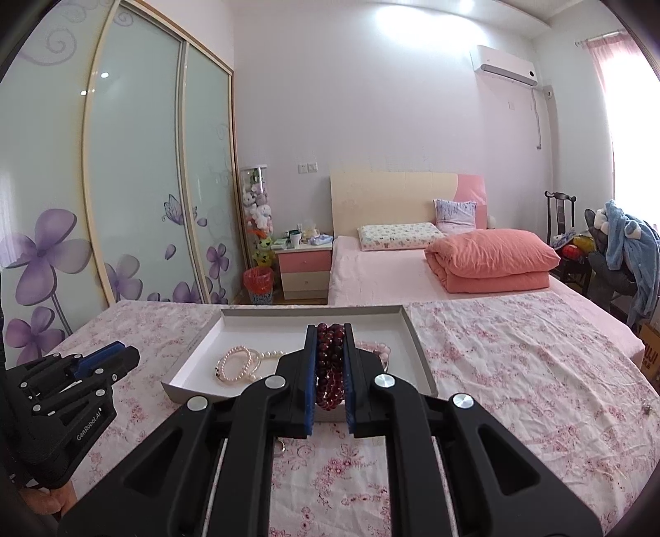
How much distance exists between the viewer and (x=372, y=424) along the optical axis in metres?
0.06

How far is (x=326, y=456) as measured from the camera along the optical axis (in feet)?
0.65

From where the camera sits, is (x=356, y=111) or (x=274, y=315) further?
(x=356, y=111)

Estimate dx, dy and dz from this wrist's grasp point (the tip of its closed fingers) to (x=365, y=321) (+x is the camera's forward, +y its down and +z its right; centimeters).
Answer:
(29.0, 5.3, 5.9)

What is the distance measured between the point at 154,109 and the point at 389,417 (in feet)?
5.67

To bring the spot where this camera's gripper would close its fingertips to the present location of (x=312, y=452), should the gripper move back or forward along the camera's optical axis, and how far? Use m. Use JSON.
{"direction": "forward", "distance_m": 0.074}

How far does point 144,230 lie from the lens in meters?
1.09

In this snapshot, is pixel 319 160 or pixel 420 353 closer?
pixel 420 353

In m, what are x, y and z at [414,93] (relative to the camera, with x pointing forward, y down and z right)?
(1.892, -1.646, 0.800)

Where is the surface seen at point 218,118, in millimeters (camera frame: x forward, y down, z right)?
(1782, -1297, -969)

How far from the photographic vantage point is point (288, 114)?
6.672 ft

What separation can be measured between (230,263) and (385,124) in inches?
73.69

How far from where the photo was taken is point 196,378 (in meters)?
0.30

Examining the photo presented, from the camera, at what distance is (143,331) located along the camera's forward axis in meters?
0.42

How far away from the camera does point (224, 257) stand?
2.00m

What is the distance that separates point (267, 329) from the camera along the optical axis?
0.43m

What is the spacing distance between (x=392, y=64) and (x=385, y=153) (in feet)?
3.13

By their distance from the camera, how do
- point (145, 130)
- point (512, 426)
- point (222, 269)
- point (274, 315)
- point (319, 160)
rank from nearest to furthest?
point (512, 426) → point (274, 315) → point (145, 130) → point (222, 269) → point (319, 160)

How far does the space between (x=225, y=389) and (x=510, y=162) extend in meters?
2.96

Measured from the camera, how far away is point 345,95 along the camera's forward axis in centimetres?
194.9

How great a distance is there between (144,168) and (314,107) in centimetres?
159.4

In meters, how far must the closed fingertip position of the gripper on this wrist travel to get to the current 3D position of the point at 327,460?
0.16

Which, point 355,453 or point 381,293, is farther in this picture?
point 381,293

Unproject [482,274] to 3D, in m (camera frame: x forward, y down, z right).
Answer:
(1.058, 0.027, 0.728)

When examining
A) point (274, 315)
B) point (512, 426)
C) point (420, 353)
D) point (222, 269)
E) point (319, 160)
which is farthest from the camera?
point (319, 160)

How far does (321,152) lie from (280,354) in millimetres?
2140

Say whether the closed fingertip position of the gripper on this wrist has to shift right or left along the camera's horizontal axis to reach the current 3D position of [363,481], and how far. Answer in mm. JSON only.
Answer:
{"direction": "right", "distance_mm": 29}
